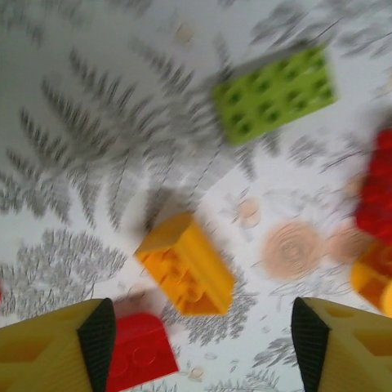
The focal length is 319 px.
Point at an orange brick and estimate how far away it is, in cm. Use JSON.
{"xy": [185, 263], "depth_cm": 14.8}
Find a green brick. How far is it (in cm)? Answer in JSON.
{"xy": [275, 91], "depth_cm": 16.4}
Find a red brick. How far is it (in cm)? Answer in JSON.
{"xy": [138, 352], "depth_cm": 17.1}
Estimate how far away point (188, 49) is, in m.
0.16
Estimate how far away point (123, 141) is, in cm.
16.6
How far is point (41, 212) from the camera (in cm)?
16.7
